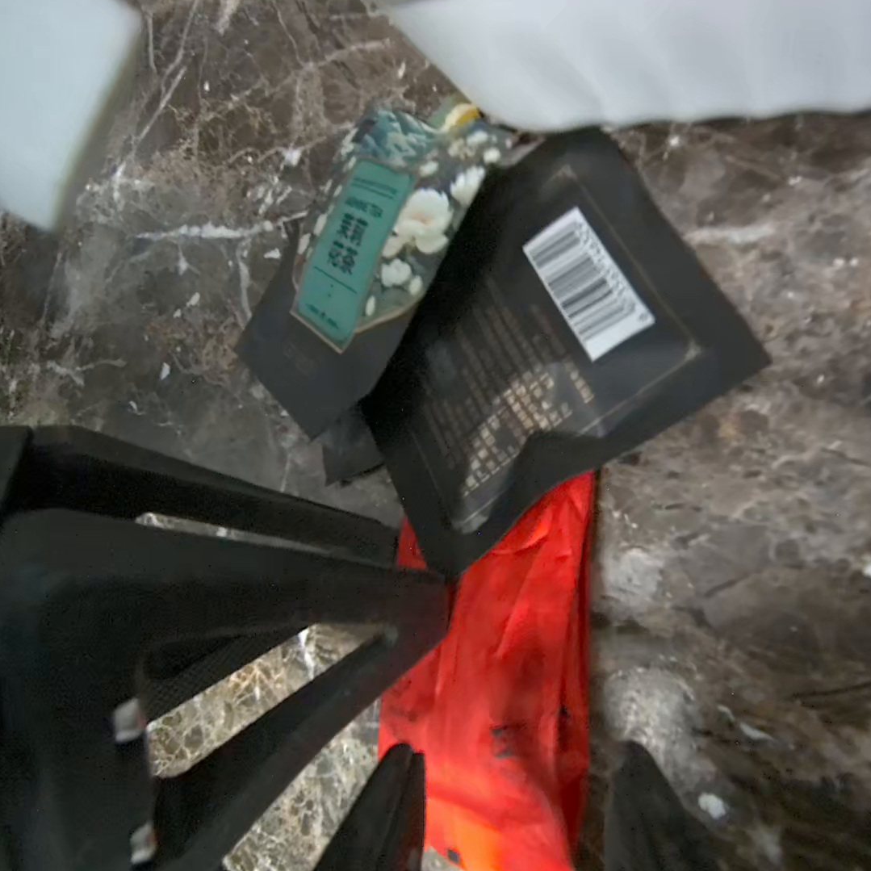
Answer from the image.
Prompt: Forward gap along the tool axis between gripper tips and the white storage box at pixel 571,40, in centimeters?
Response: 5.8 cm

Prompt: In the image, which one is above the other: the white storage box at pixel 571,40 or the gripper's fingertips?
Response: the white storage box at pixel 571,40

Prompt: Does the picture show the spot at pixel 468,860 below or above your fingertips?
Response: below

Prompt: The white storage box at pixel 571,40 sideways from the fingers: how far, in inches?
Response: 0.4 in right

